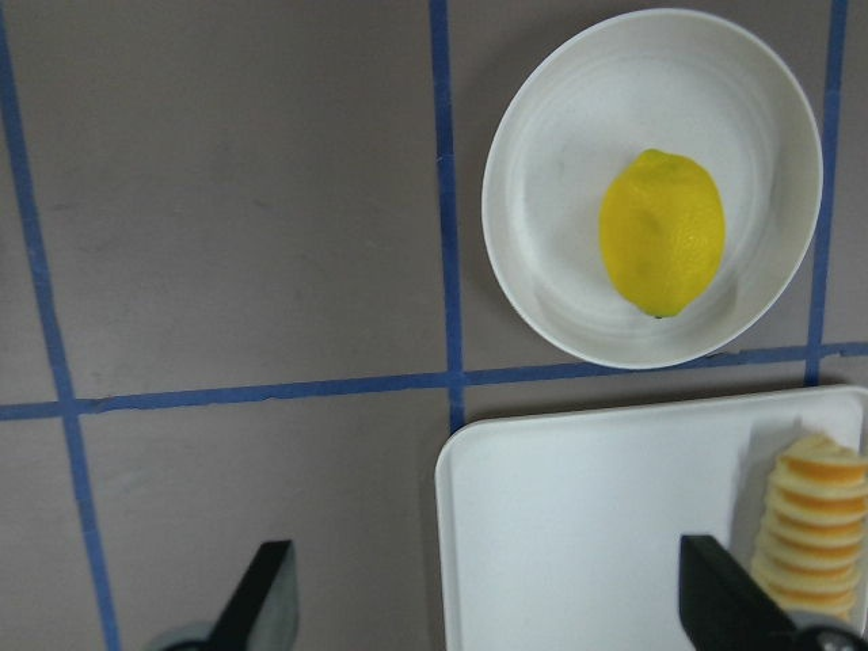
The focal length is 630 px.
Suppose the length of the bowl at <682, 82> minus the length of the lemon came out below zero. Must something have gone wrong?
Yes.
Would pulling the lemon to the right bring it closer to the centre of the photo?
No.
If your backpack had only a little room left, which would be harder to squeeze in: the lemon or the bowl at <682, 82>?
The bowl.
